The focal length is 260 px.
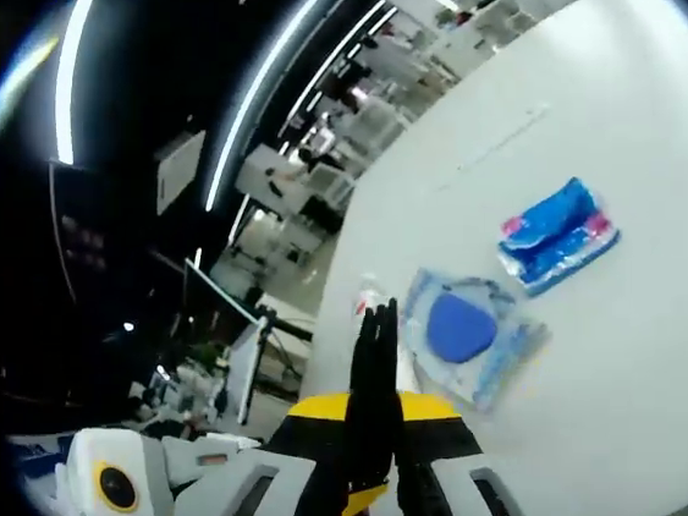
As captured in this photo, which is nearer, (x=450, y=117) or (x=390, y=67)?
(x=450, y=117)

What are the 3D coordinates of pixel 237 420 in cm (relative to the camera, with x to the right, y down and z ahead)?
(-23.4, 33.6, 43.4)

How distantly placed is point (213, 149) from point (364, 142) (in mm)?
2507

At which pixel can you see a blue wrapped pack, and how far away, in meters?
(560, 235), 0.198 meters

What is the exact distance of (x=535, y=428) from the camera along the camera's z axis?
13.7 cm

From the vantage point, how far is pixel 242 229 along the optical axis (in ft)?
17.214

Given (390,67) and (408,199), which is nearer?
(408,199)

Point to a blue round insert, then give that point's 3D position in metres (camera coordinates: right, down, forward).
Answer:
(466, 330), at (0.137, 0.082, 0.260)

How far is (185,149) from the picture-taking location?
94.50 inches

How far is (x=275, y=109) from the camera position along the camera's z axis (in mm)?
4381

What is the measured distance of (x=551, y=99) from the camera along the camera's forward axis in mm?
290

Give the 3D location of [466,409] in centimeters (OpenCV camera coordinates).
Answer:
(12.4, 15.8, 21.3)

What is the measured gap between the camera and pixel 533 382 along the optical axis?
166 mm

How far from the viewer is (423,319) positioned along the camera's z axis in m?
0.334

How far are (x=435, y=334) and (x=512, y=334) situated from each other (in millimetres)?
109

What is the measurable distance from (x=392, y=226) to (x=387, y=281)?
0.161 meters

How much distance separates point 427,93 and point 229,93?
100.53 inches

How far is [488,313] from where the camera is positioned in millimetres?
247

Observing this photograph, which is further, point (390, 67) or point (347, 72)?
point (347, 72)
